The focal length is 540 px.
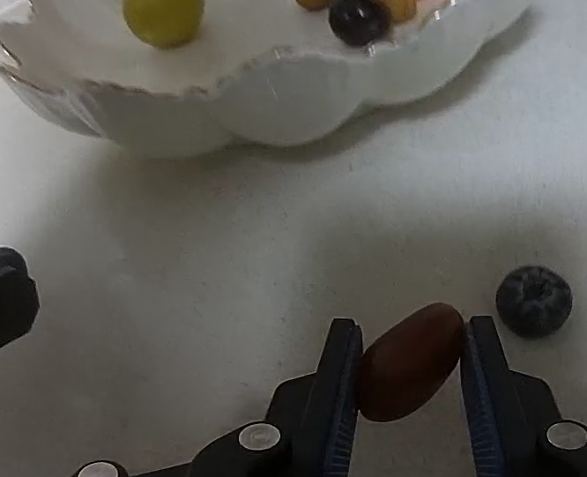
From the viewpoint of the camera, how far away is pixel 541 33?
24.1 cm

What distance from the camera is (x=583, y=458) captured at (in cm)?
6.8

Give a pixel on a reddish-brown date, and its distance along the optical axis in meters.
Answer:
(410, 361), 0.111 meters

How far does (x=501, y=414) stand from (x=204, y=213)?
15.4cm

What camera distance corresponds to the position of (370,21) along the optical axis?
234 mm

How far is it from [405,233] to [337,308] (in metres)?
0.036

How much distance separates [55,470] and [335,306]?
112 millimetres

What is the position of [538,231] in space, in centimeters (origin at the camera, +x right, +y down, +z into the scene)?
(8.2, -0.1, 16.9)

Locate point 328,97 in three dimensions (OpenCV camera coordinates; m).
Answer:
(0.010, -0.044, 0.167)

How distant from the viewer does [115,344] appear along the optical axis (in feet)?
0.607

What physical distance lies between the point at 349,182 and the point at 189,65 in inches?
5.04

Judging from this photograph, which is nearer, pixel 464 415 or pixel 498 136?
pixel 464 415

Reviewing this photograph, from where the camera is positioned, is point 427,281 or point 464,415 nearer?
point 464,415

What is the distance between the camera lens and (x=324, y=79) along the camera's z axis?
15.6 cm

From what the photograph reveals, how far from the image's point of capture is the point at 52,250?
0.224 metres

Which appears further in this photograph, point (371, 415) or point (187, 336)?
point (187, 336)

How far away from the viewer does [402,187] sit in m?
0.198

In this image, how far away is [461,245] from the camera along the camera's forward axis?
0.175 m
